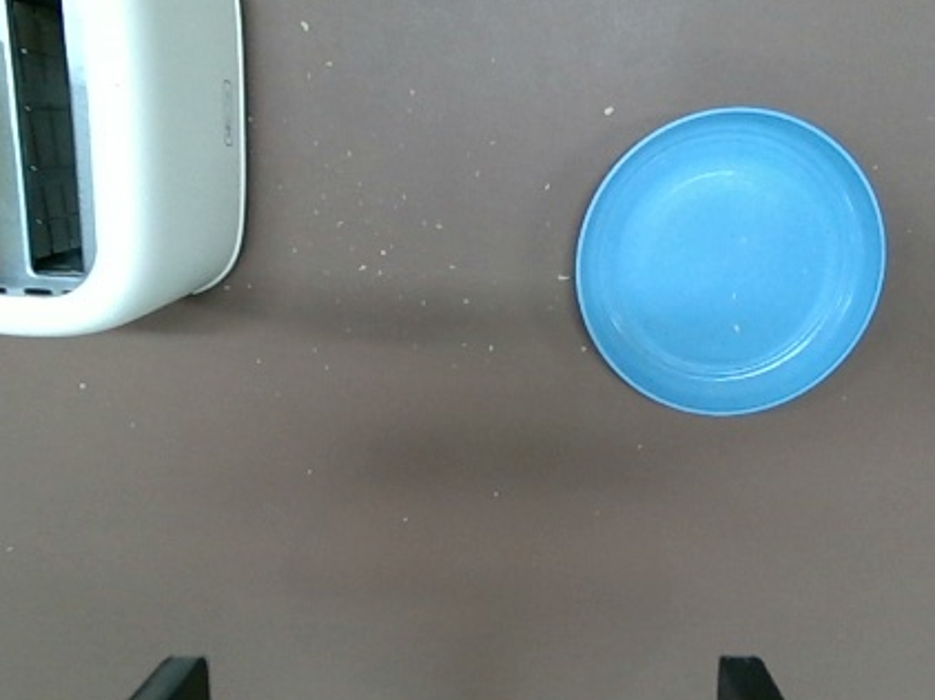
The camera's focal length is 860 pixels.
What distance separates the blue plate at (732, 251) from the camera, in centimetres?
56
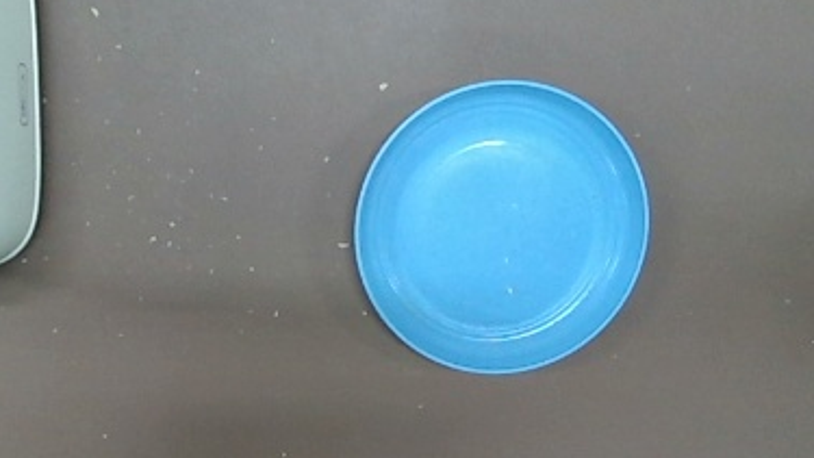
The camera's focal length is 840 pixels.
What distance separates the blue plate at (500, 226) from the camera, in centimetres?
58
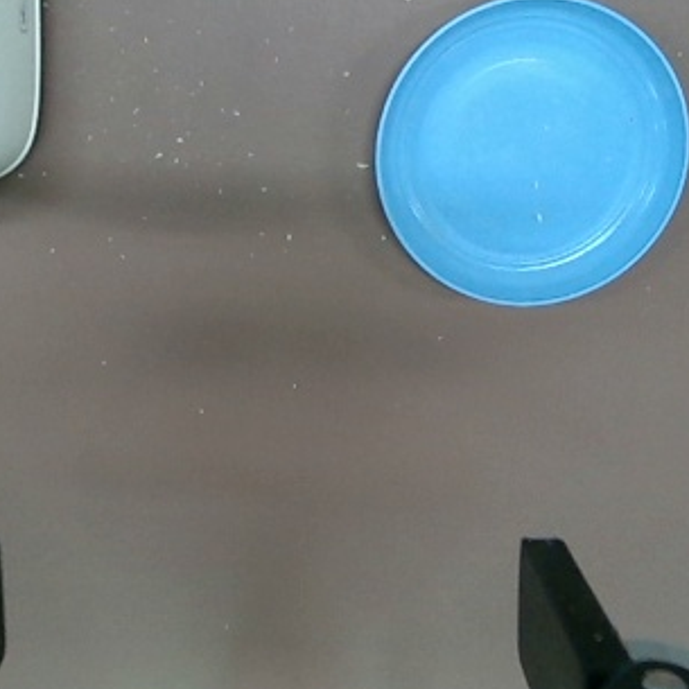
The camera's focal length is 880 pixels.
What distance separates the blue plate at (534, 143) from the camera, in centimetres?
56
